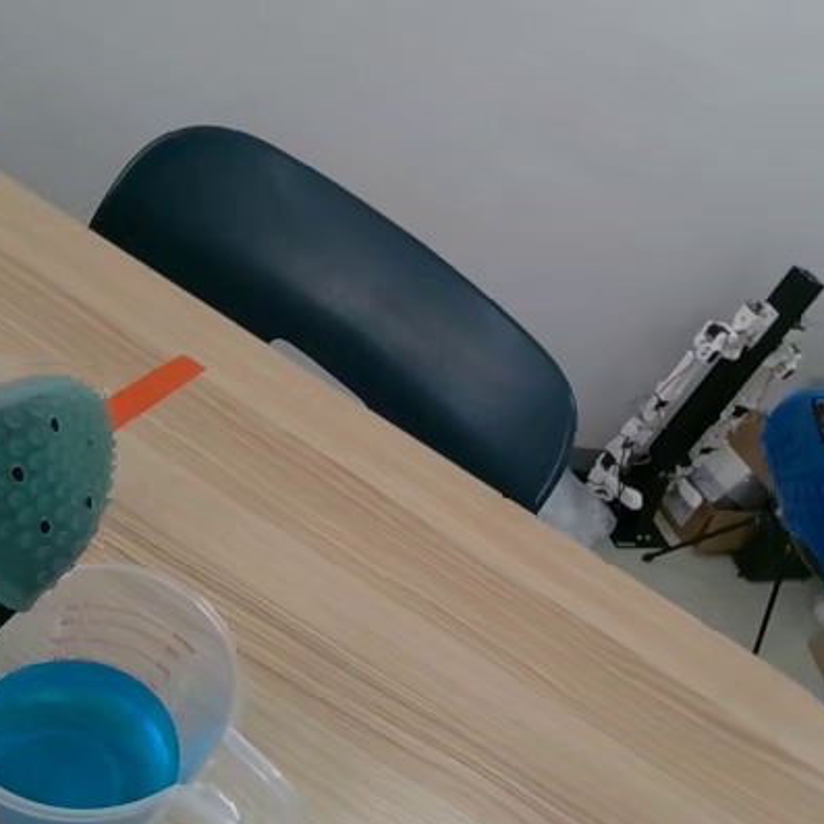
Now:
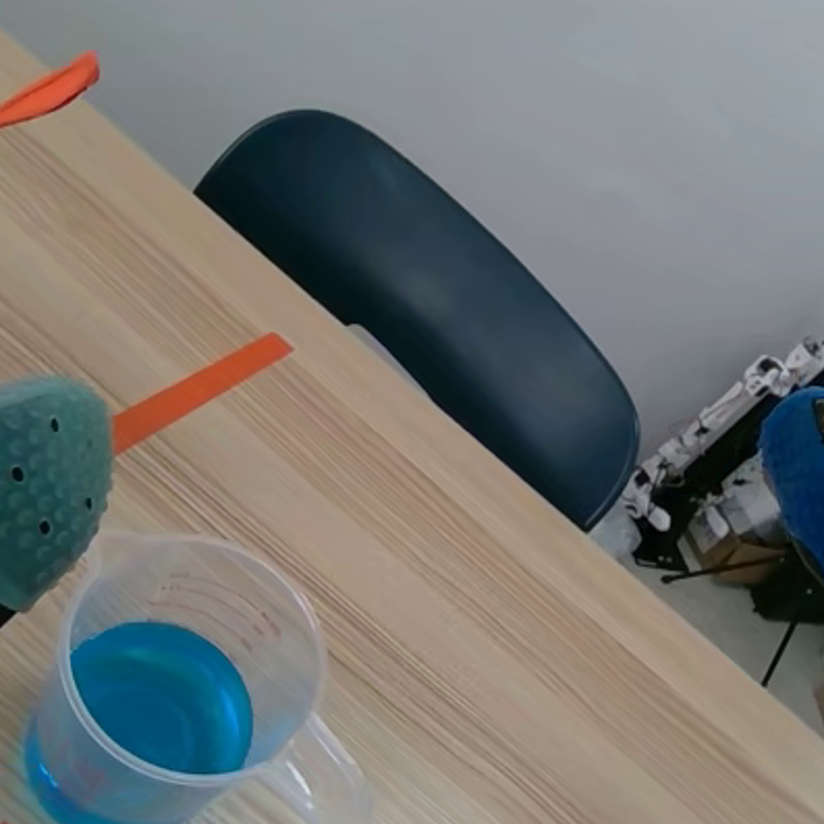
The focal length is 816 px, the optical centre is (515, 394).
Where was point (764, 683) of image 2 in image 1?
[755, 648]
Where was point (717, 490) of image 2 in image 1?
[685, 462]
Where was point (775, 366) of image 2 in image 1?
[722, 330]
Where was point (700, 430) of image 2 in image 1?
[658, 404]
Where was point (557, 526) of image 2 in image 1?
[508, 514]
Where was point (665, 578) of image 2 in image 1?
[645, 556]
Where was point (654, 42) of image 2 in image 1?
[553, 22]
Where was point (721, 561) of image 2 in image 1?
[699, 531]
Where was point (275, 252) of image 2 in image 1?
[182, 275]
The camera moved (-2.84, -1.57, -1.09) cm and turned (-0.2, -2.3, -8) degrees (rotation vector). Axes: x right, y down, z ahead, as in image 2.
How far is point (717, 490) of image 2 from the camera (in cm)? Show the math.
In image 1: (685, 462)
Lens distortion: small
Without the rotation = (685, 462) rotated by (0.2, 2.3, 8) degrees = (708, 485)
Parallax in x = 708 - 717 = -9 px, too small to triangulate
Depth by eye: about 207.2 cm
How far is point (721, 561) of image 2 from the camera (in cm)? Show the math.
In image 1: (699, 531)
Lens distortion: small
Without the rotation = (699, 531) rotated by (0.2, 2.3, 8) degrees = (713, 556)
Parallax in x = 713 - 721 = -8 px, too small to triangulate
Depth by eye: about 211.8 cm
